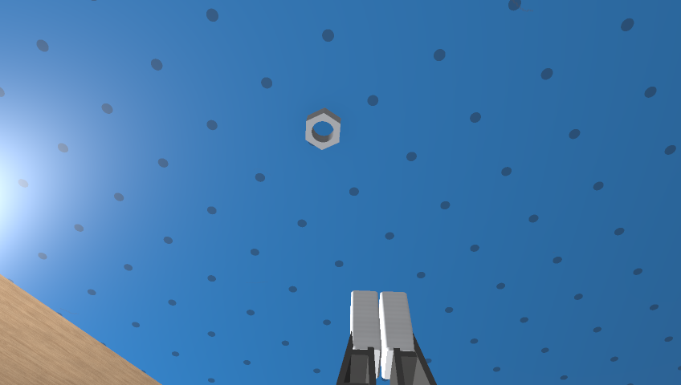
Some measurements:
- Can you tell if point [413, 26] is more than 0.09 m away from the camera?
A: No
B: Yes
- B
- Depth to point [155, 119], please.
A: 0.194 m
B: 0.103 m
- A
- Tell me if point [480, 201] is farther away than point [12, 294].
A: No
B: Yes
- A
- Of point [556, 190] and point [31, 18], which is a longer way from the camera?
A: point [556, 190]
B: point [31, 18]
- A
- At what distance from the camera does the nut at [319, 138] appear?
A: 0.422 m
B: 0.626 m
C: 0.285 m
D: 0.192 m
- D
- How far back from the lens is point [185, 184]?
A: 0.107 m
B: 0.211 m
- B
